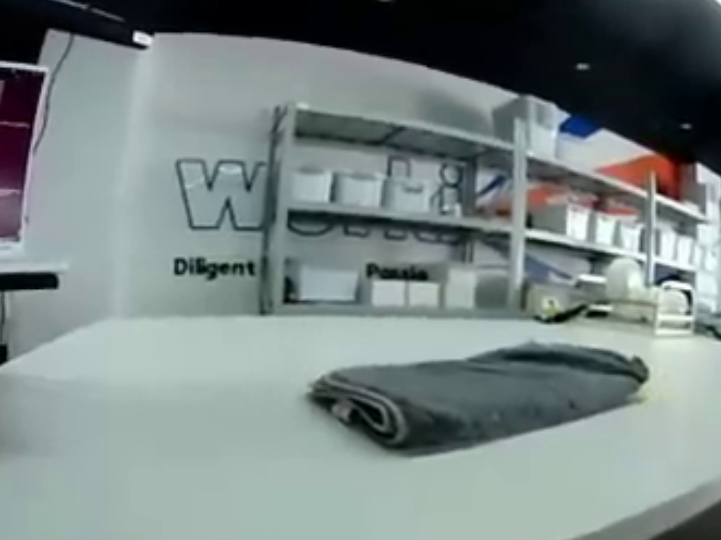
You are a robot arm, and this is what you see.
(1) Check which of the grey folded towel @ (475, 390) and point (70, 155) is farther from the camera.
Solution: Point (70, 155)
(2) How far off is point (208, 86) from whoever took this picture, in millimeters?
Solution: 2846 mm
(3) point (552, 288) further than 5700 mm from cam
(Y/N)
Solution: N
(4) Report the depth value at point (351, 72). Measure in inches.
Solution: 126.4 in
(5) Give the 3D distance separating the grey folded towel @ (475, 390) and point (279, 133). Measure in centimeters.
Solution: 277.6 cm
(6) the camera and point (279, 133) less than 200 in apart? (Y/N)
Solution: Y
